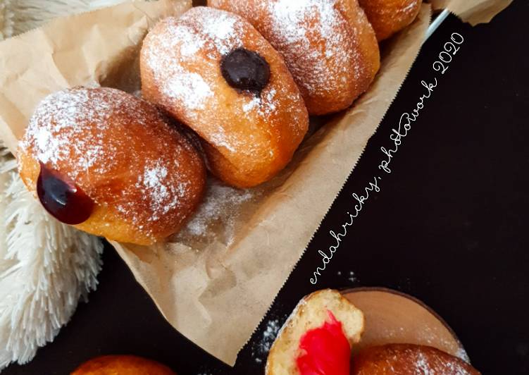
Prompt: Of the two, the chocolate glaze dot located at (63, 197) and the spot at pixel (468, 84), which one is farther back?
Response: the spot at pixel (468, 84)

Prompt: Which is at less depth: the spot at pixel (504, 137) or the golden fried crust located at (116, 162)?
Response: the golden fried crust located at (116, 162)

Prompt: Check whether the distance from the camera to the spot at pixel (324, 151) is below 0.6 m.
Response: yes

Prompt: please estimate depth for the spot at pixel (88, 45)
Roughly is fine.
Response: ~0.37 m

